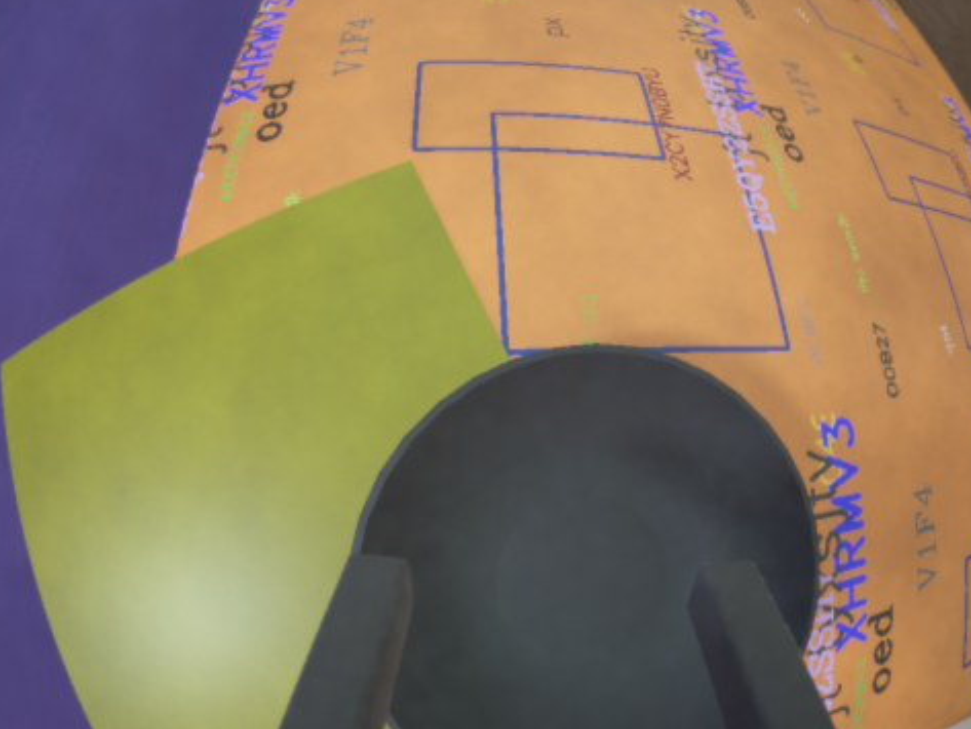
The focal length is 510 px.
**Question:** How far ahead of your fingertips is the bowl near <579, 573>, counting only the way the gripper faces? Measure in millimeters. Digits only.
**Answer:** 81

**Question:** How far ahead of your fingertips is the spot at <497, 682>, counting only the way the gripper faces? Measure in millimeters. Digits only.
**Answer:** 48

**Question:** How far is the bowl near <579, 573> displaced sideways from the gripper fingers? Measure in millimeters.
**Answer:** right by 18

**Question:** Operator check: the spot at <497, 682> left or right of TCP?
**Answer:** left

